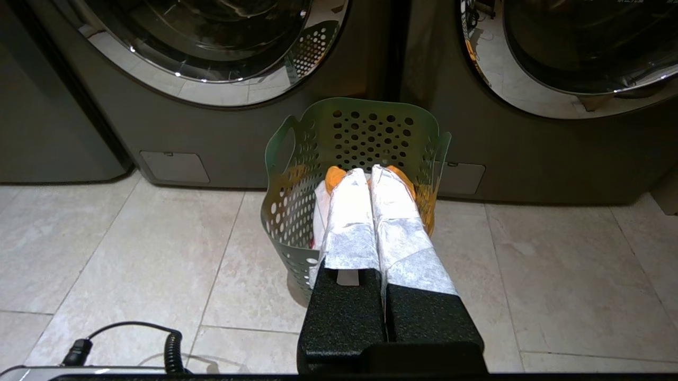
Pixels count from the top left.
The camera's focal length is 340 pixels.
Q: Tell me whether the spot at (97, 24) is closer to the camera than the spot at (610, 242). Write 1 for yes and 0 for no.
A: 1
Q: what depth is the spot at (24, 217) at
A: About 929 millimeters.
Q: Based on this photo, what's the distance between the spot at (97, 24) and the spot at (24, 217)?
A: About 640 millimeters.
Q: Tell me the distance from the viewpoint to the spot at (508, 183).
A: About 858 millimeters.
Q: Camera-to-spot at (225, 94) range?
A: About 726 millimeters.
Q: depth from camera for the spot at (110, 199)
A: About 963 millimeters.
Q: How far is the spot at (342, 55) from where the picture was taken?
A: About 665 millimeters.
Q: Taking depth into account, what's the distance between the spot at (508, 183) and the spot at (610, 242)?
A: About 295 millimeters.
